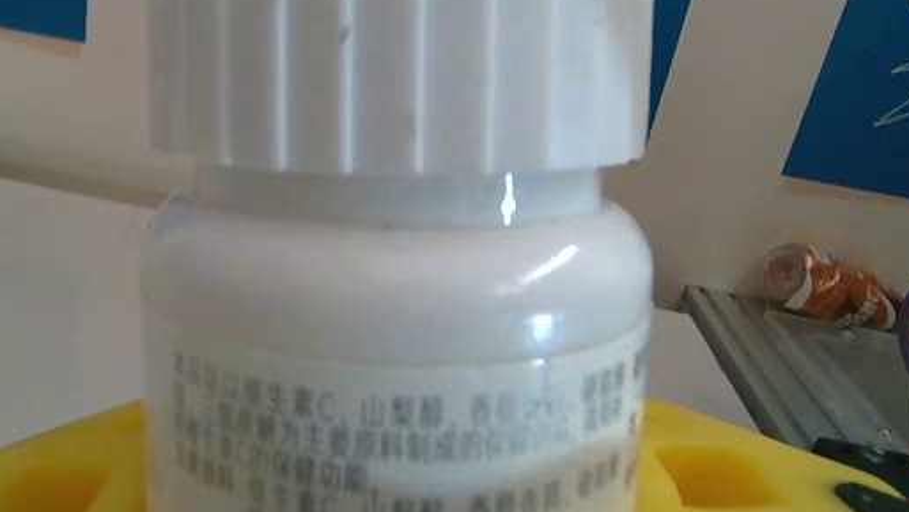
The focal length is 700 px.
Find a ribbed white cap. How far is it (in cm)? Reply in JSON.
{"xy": [364, 46], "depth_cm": 4.2}
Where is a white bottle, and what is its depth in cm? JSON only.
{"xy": [396, 282], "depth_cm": 4.3}
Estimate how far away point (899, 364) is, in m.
0.584
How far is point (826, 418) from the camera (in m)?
0.493
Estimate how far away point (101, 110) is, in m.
0.670
